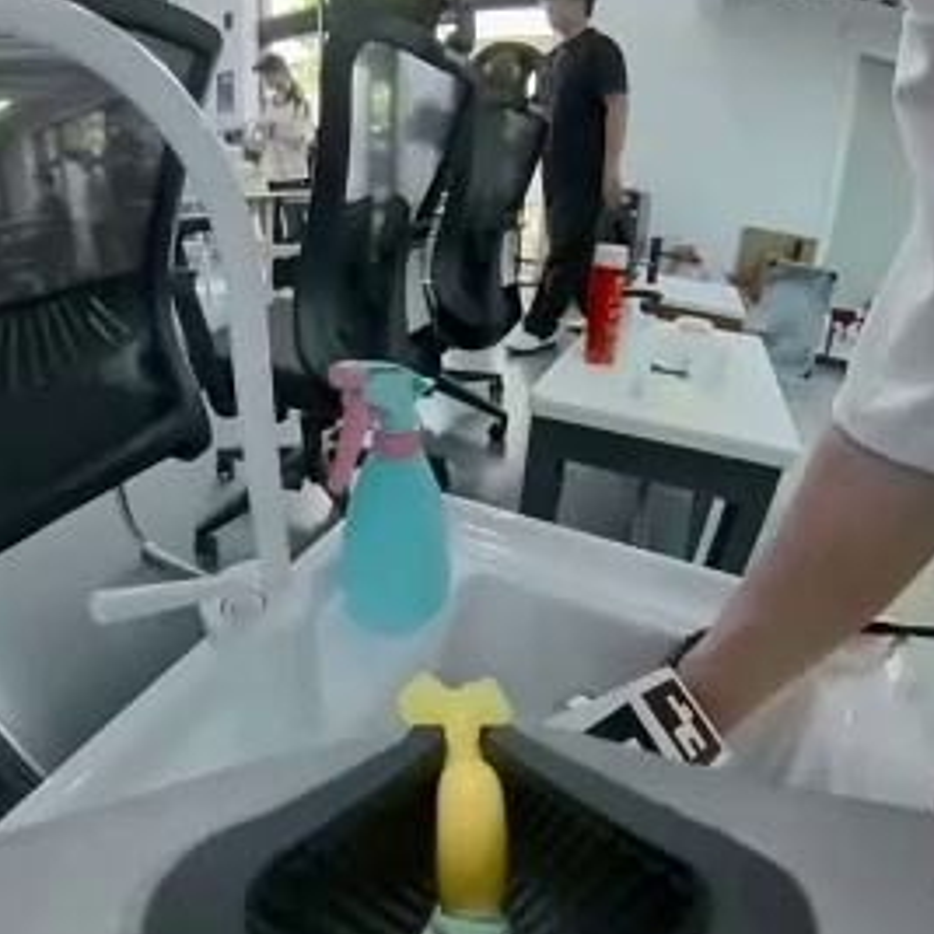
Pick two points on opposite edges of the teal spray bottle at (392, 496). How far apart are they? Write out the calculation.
Real size ≈ 5.8 cm
Endpoints: (352, 500), (439, 492)
Size in the image = √((439 − 352)² + (500 − 492)²) = 87 px
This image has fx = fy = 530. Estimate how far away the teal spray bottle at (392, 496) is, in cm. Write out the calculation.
Distance from the camera = focal length × real size ÷ size in the image = 530 × 5.8 ÷ 87 = 35.3 cm
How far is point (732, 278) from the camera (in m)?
3.74
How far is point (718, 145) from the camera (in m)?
3.34
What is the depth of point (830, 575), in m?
0.26
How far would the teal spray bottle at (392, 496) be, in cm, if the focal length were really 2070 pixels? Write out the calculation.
Distance from the camera = focal length × real size ÷ size in the image = 2070 × 5.8 ÷ 87 = 138.0 cm
